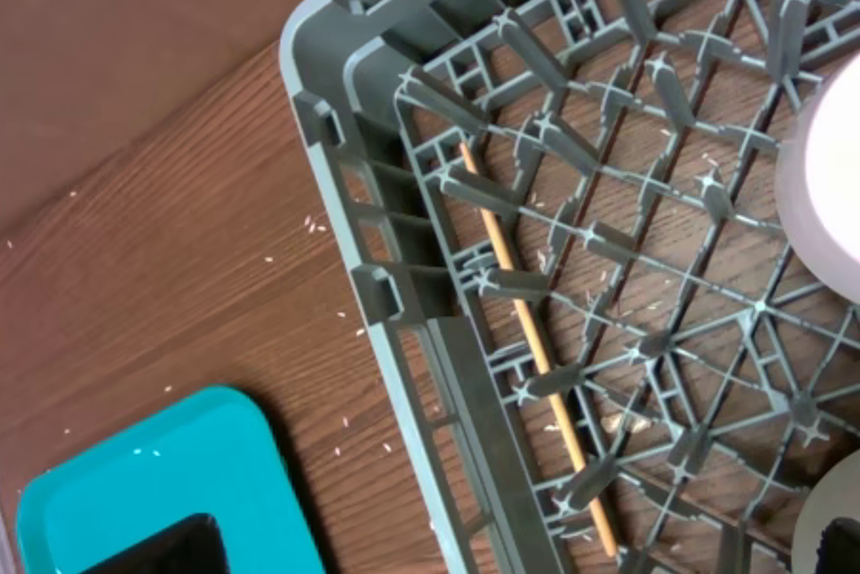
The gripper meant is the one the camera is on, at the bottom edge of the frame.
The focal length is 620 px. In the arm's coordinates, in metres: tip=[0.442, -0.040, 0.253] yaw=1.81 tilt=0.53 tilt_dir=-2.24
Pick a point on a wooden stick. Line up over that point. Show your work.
Wooden stick: at (603, 519)
Where the gripper would land: (683, 383)
Offset right in the image ≈ -0.039 m
Offset up in the image ≈ -0.071 m
Image right, in the arm's axes = (cos(yaw), sin(yaw)) = (cos(1.81), sin(1.81)) = (-0.237, 0.972)
Image up, in the arm's axes = (-sin(yaw), cos(yaw)) = (-0.972, -0.237)
Move = offset right · image right + offset up · image up = -0.039 · (-0.237, 0.972) + (-0.071) · (-0.972, -0.237) = (0.078, -0.021) m
Target = tip + move = (0.442, -0.040) + (0.078, -0.021) = (0.520, -0.061) m
Length of the move = √(0.078² + (-0.021)²) = 0.081 m
Lined up to begin with (within 0.02 m)? 0.081 ≥ 0.02, so no
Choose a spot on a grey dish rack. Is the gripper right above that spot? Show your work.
Grey dish rack: at (395, 50)
Where the gripper would land: (683, 383)
Offset right in the image ≈ -0.155 m
Offset up in the image ≈ 0.185 m
Image right, in the arm's axes = (cos(yaw), sin(yaw)) = (cos(1.81), sin(1.81)) = (-0.237, 0.972)
Image up, in the arm's axes = (-sin(yaw), cos(yaw)) = (-0.972, -0.237)
Move = offset right · image right + offset up · image up = -0.155 · (-0.237, 0.972) + 0.185 · (-0.972, -0.237) = (-0.143, -0.195) m
Target = tip + move = (0.442, -0.040) + (-0.143, -0.195) = (0.299, -0.235) m
Length of the move = √((-0.143)² + (-0.195)²) = 0.242 m
Lined up (within 0.02 m)? 0.242 ≥ 0.02, so no
